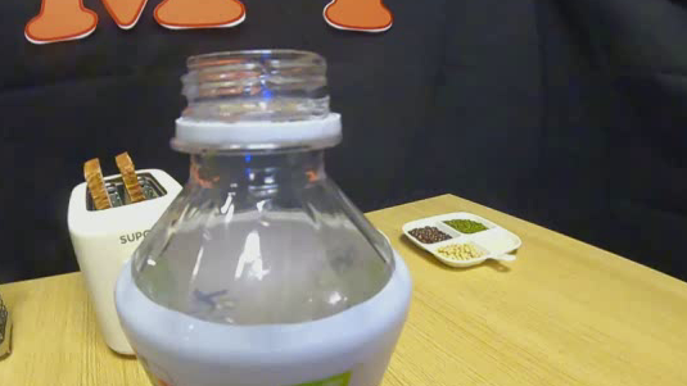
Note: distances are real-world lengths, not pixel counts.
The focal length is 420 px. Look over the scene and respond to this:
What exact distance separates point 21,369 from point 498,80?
1102 millimetres

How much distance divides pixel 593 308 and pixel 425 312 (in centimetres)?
22.3

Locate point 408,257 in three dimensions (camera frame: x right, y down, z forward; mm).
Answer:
(88, 96, 547)

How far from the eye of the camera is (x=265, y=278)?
2.85 inches

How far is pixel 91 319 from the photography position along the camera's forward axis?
0.38 m

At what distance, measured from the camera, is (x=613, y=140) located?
0.94 metres

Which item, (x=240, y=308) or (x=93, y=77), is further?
(x=93, y=77)

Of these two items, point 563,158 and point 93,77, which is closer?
point 93,77

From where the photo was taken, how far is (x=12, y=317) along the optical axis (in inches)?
14.02

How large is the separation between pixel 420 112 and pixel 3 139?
2.496 feet

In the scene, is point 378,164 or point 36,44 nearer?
point 36,44

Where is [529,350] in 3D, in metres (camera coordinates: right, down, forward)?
(0.196, 0.176, 0.369)

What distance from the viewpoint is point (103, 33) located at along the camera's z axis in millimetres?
502

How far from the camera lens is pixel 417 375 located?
1.120ft

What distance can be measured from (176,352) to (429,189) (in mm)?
873

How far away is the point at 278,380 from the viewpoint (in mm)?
67

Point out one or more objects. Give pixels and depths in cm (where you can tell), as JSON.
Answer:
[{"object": "white toaster", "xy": [107, 250], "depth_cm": 29.8}, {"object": "wooden table", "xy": [568, 378], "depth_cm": 32.2}, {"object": "uncapped clear bottle", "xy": [261, 340]}]

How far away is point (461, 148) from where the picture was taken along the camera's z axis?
937 mm
